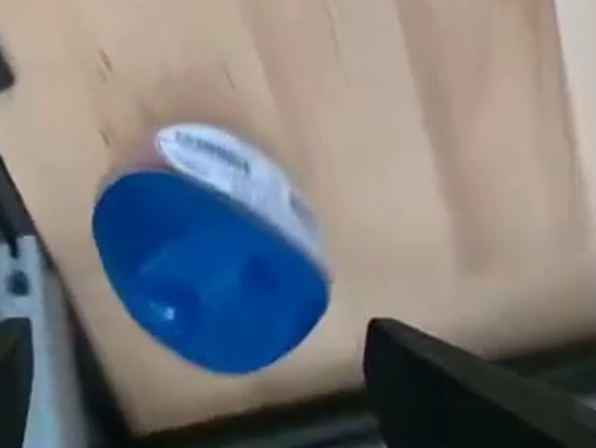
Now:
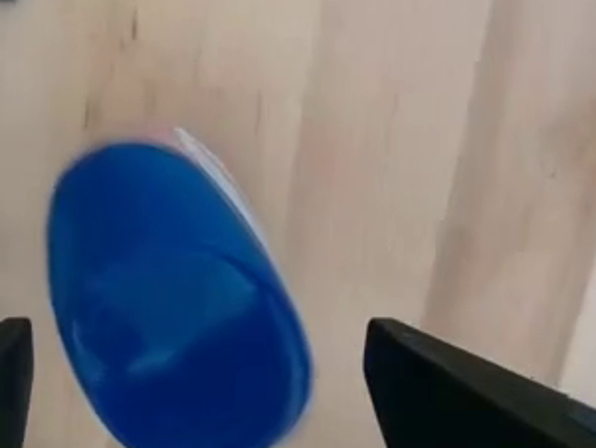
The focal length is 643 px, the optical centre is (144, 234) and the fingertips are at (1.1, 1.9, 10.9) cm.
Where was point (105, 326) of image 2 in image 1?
[156, 292]
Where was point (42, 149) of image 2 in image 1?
[86, 174]
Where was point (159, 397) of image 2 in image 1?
[213, 322]
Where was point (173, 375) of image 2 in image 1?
[217, 307]
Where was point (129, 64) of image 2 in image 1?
[115, 88]
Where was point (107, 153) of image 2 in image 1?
[120, 186]
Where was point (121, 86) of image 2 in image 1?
[118, 106]
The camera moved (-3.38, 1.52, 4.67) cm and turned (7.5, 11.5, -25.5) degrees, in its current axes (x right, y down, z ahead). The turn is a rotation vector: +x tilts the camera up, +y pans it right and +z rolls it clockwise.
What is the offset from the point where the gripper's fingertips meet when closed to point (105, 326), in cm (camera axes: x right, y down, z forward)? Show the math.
In image 1: (156, 292)
Lens distortion: small
With the camera's turn undone = (156, 292) rotated by (-7.5, -11.5, 25.5) degrees = (-18, 348)
Shift in x = -18 - 105 = -123 px
Pixels from centre = -18 - 144 = -162 px
Depth = (focal length * move right - pixels from centre * move ahead) / shift = (643 * (-3.38) - (-162) * 4.67) / (-123) = (-2173.34 - (-756.54)) / (-123) = -1416.8 / (-123) = 11.5 cm
Right of the camera = (x - centre x) * depth / focal length = (105 - 144) * 11.5 / 643 = -0.7 cm
Down from the camera = (y - centre y) * depth / focal length = (326 - 234) * 11.5 / 643 = 1.6 cm
From the fingertips = (right, down, depth) - fingertips = (-0.7, 1.6, 11.5) - (1.1, 1.9, 10.9) = (-1.8, -0.3, 0.6) cm
If I closed now, would that point be between the fingertips? maybe
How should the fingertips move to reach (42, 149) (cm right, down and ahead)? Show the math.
In image 1: (86, 174)
Lens distortion: small
With the camera's turn undone = (86, 174) rotated by (-7.5, -11.5, 25.5) degrees = (-29, 207)
Shift in x = -29 - 42 = -71 px
Pixels from centre = -29 - 144 = -173 px
Depth = (focal length * move right - pixels from centre * move ahead) / shift = (643 * (-3.38) - (-173) * 4.67) / (-71) = (-2173.34 - (-807.91)) / (-71) = -1365.43 / (-71) = 19.2 cm
Right of the camera = (x - centre x) * depth / focal length = (42 - 144) * 19.2 / 643 = -3.0 cm
Down from the camera = (y - centre y) * depth / focal length = (149 - 234) * 19.2 / 643 = -2.5 cm
From the fingertips = (right, down, depth) - fingertips = (-3.0, -2.5, 19.2) - (1.1, 1.9, 10.9) = (-4.1, -4.4, 8.3) cm
If I closed now, would that point be between the fingertips? no
